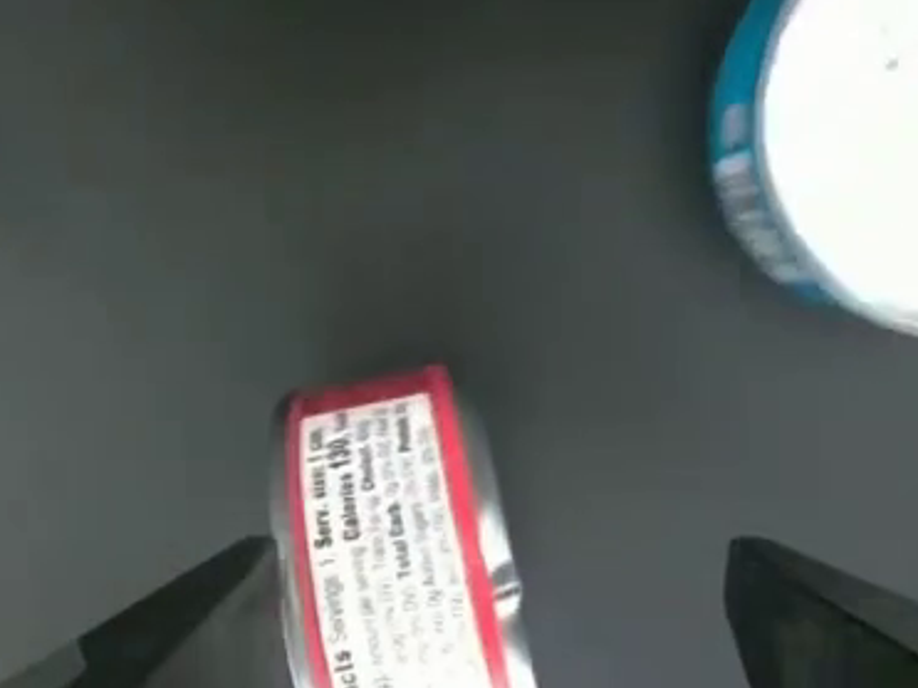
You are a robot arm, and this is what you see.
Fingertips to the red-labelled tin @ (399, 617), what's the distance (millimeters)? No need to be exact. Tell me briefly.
Something like 15 millimeters.
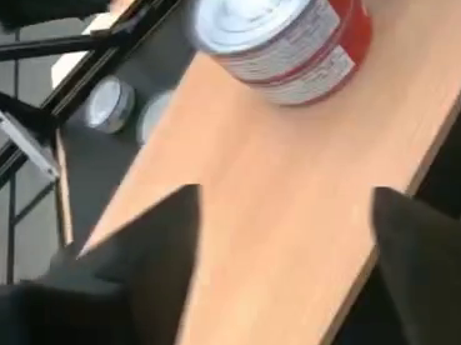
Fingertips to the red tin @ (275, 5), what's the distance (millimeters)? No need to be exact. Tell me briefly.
Something like 119 millimeters.
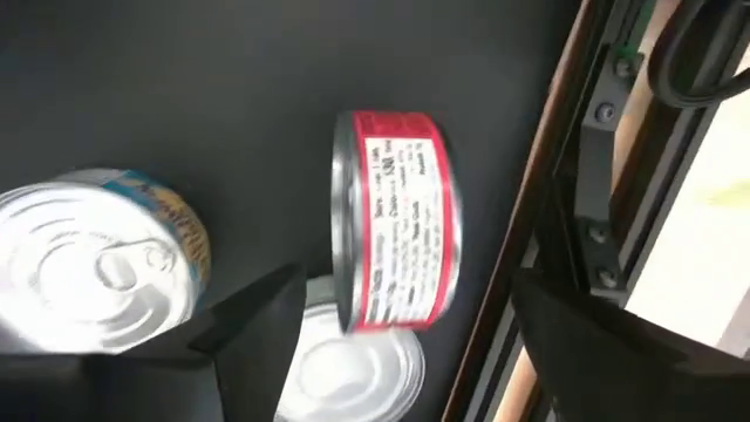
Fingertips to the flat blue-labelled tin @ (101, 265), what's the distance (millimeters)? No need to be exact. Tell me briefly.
Something like 131 millimeters.
